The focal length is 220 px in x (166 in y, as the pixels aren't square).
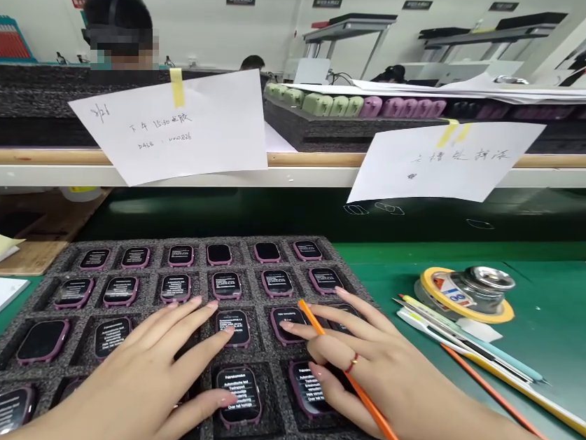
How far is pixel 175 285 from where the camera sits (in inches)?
10.74

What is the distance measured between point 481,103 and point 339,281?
0.298 meters

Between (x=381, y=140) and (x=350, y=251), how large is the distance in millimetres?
304

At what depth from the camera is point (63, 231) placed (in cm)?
31.0

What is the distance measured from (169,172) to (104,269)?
0.730ft

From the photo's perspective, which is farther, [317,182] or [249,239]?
[249,239]

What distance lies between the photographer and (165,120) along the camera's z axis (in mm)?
158

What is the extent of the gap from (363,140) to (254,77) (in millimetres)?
129

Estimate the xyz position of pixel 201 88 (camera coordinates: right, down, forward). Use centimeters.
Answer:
(-6.5, -12.9, 14.9)

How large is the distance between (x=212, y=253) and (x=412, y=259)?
0.360 m

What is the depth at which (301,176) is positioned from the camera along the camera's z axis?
0.246m

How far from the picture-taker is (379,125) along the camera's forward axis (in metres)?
0.229

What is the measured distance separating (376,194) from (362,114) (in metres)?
0.107

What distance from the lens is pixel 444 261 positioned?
50.6 centimetres

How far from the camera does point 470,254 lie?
0.548 metres

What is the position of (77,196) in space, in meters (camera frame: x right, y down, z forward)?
(-0.445, -0.064, 0.364)

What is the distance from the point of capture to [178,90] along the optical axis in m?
0.145

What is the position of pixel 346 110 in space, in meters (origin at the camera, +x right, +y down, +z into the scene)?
(0.047, -0.138, 0.235)

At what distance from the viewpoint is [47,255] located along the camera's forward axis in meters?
0.270
